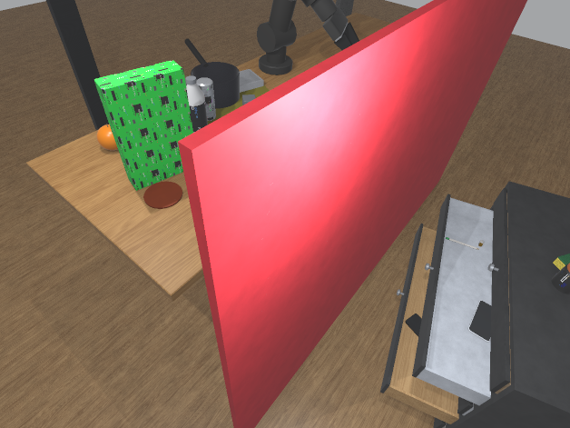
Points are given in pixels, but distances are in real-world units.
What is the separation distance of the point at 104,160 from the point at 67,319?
929 mm

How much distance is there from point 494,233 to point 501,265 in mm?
214

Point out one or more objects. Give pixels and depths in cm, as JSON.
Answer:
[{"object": "box", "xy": [148, 119], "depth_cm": 83.5}, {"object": "pot", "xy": [218, 74], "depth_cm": 131.5}, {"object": "bottle", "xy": [196, 104], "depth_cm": 104.4}]

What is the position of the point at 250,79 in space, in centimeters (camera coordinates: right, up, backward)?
(-13.8, 54.0, -139.3)

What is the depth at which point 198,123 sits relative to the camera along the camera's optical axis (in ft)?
3.585

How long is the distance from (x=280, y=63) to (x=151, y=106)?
776 millimetres

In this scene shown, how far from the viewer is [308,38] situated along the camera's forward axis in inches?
67.53

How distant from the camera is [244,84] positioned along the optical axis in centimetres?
132.1

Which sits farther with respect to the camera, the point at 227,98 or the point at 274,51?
the point at 274,51

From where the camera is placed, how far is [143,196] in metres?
0.929

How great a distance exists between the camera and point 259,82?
1344 millimetres

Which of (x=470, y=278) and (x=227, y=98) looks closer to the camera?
(x=227, y=98)

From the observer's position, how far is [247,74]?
140.9 centimetres

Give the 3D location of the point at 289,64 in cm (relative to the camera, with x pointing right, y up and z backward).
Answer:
(1.9, 61.7, -143.6)

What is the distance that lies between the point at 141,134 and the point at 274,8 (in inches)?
30.19

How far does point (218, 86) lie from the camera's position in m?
1.179

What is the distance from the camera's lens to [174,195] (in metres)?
0.937

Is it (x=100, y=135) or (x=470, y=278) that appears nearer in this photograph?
(x=100, y=135)
